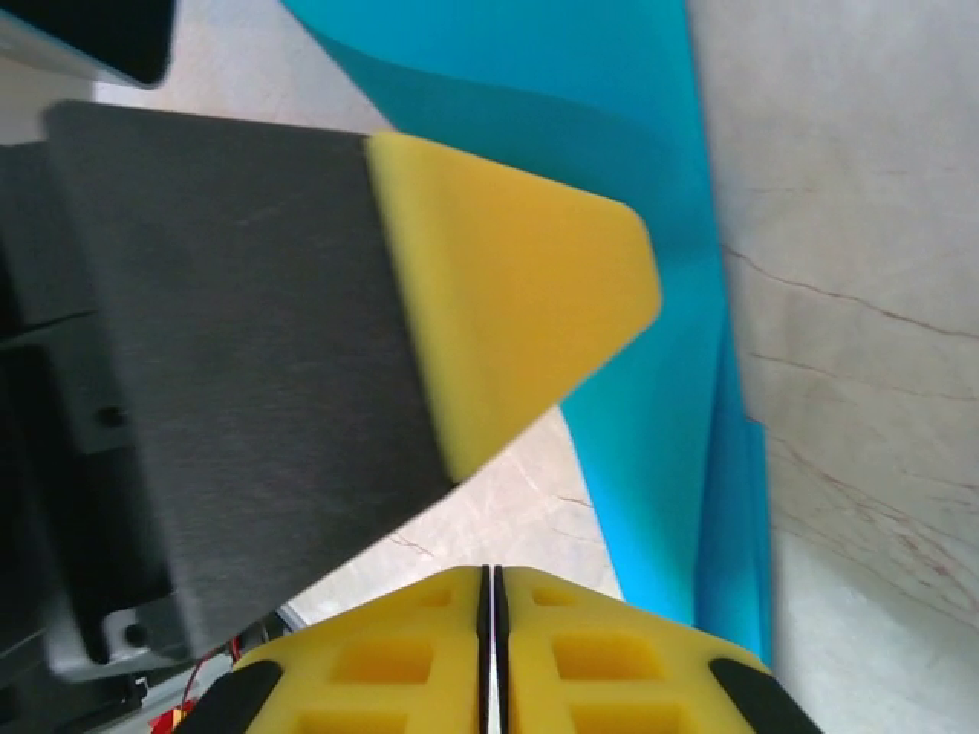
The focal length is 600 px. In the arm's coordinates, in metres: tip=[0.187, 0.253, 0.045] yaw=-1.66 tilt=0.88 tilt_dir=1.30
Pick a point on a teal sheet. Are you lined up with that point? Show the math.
Teal sheet: pixel (572, 92)
Where the gripper would land if it went straight down: (639, 511)
Error right in the image ~ -0.020 m
Error up in the image ~ 0.075 m
Image right, in the arm's axes = (cos(yaw), sin(yaw)) = (cos(-1.66), sin(-1.66)) = (-0.089, -0.996)
Image up, in the arm's axes = (-sin(yaw), cos(yaw)) = (0.996, -0.089)
Move = error right * image right + error up * image up = -0.020 * (-0.089, -0.996) + 0.075 * (0.996, -0.089) = (0.076, 0.013) m
Goal = tip + move = (0.187, 0.253) + (0.076, 0.013) = (0.263, 0.266) m
Length of the move = sqrt(0.076**2 + 0.013**2) = 0.077 m
Lined up (within 0.02 m)? 0.077 >= 0.02, so no
